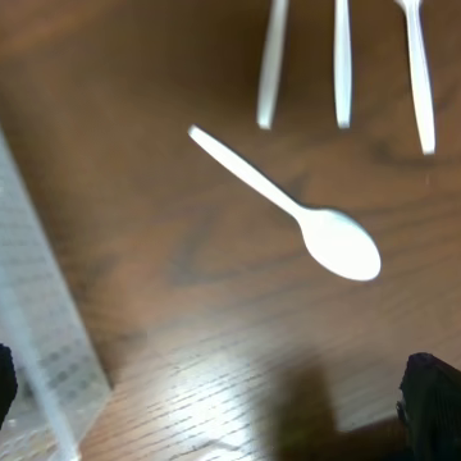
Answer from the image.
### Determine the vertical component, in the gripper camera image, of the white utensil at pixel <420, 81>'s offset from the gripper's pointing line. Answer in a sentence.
In the gripper's frame, the white utensil at pixel <420, 81> sits relative to its pointing line, up or down, at 46 millimetres up.

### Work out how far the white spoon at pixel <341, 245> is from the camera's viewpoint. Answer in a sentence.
The scene depth at the white spoon at pixel <341, 245> is 292 millimetres.

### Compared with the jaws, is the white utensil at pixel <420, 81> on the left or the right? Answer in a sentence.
To reach the white utensil at pixel <420, 81>, the hand has to go right.

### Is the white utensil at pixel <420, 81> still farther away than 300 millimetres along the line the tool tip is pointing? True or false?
false

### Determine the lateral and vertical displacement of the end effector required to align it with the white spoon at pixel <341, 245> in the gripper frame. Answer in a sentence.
To line the gripper up with the white spoon at pixel <341, 245> in its own frame, it should move 95 millimetres right and 61 millimetres down.

